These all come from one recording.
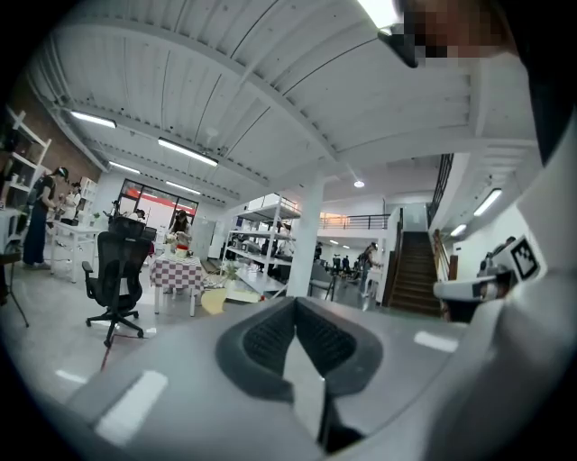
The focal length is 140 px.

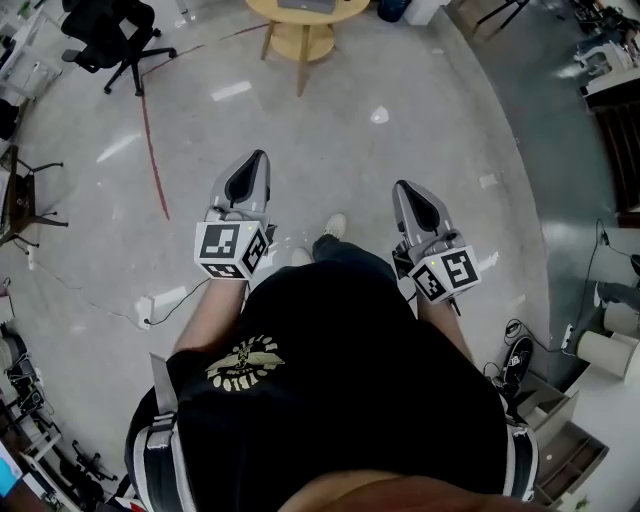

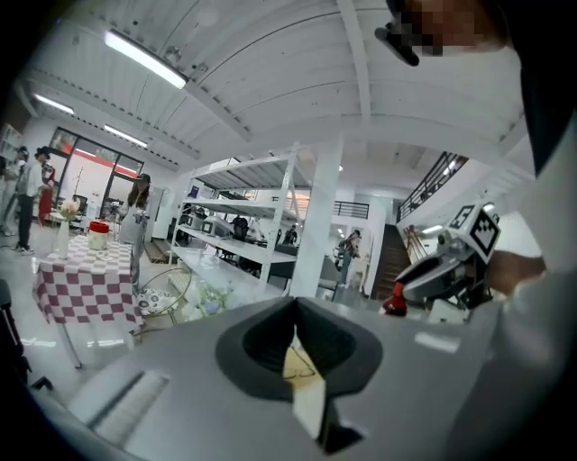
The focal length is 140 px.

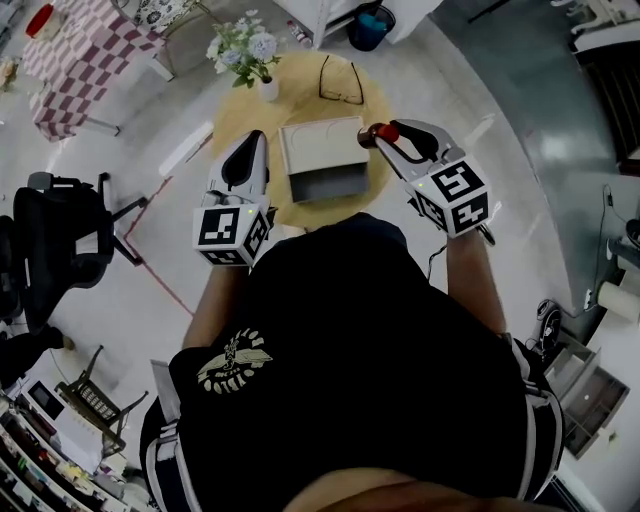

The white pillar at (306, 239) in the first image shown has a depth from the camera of 2.05m.
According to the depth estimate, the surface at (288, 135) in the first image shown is 1.85m from the camera.
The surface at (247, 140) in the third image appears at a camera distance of 2.08m.
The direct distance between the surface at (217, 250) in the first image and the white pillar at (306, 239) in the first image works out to 4.46m.
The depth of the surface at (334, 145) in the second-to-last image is 1.39m.
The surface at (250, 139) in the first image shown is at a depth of 2.01m.
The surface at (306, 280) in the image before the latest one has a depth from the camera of 1.25m.
